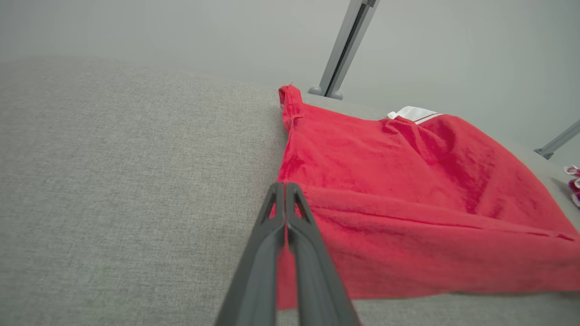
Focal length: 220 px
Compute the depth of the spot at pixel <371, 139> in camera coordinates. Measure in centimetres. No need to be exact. 29
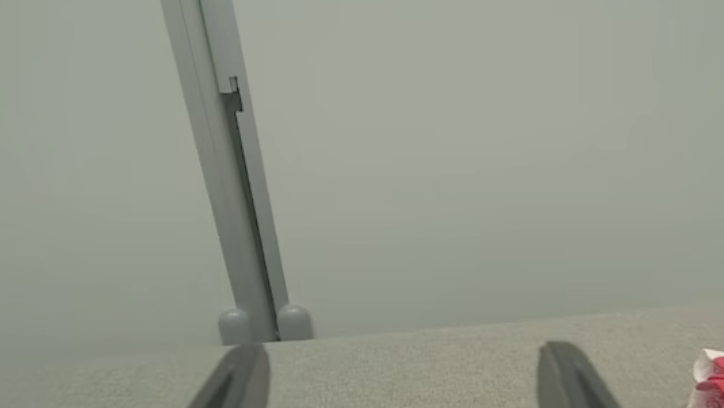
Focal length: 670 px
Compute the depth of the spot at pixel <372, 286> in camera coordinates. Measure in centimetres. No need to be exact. 78
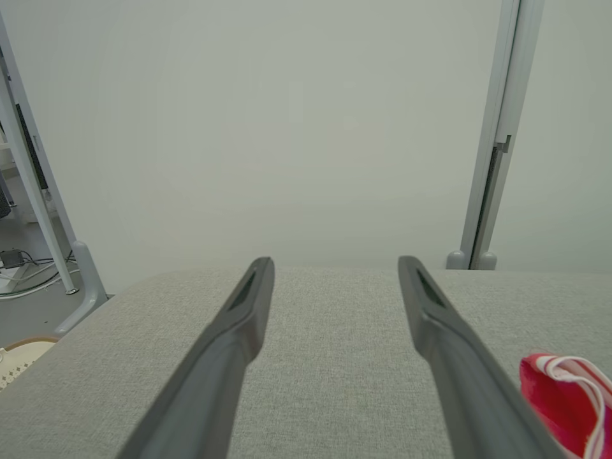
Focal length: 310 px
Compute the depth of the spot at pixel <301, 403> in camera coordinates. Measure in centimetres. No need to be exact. 23
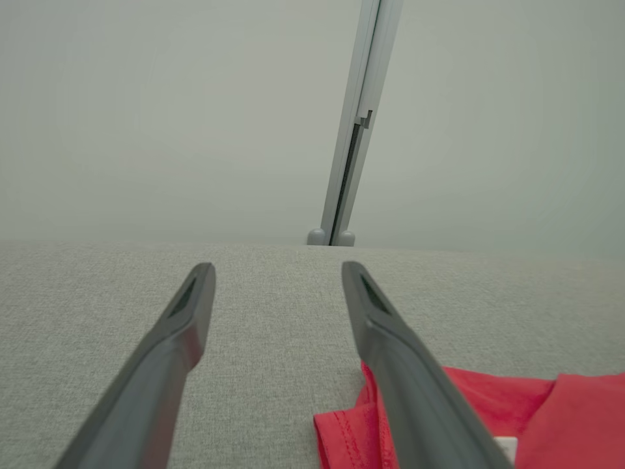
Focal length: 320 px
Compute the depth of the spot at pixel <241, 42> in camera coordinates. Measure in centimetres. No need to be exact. 56
